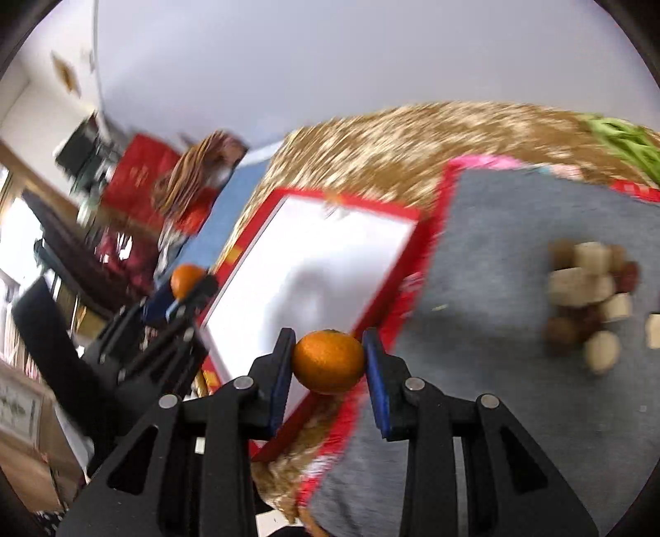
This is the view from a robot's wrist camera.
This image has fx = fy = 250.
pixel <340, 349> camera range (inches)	3.7
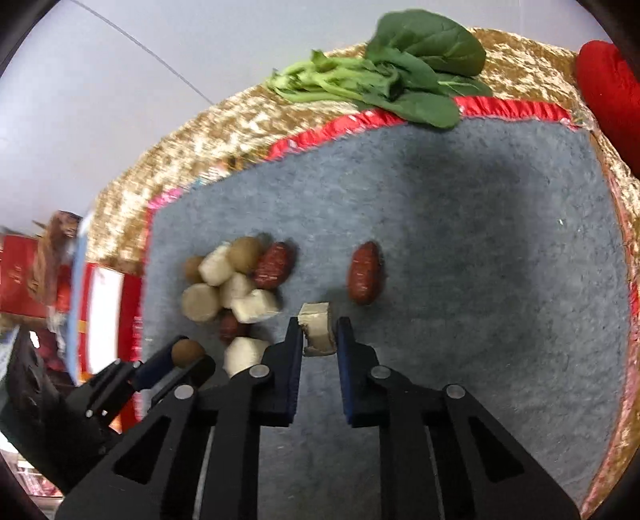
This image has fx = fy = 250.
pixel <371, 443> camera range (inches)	4.3
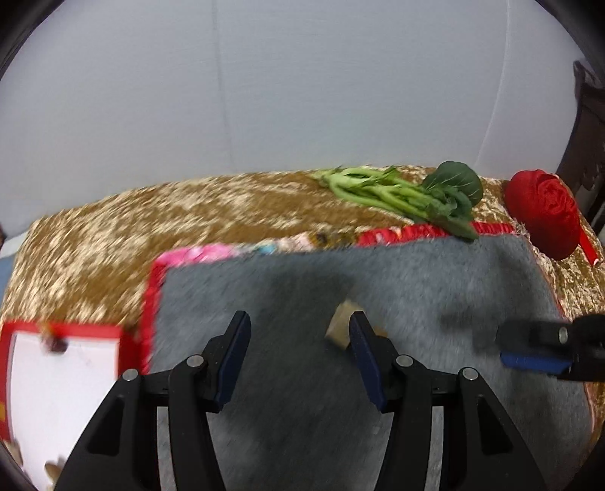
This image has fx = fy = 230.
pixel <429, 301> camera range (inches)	6.4
